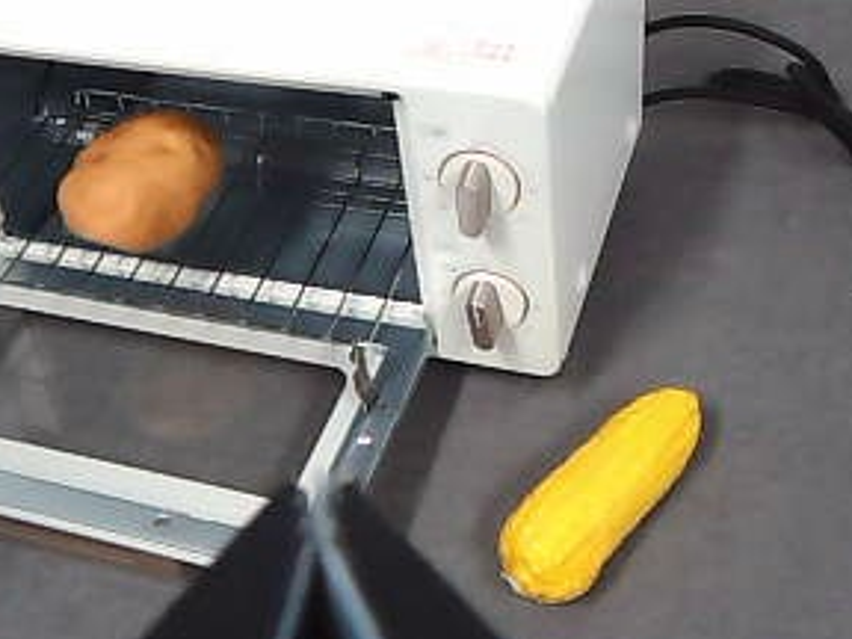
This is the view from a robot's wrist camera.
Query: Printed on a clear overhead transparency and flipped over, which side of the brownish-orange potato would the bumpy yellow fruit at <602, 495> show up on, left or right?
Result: Left
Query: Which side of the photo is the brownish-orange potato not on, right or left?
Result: Right
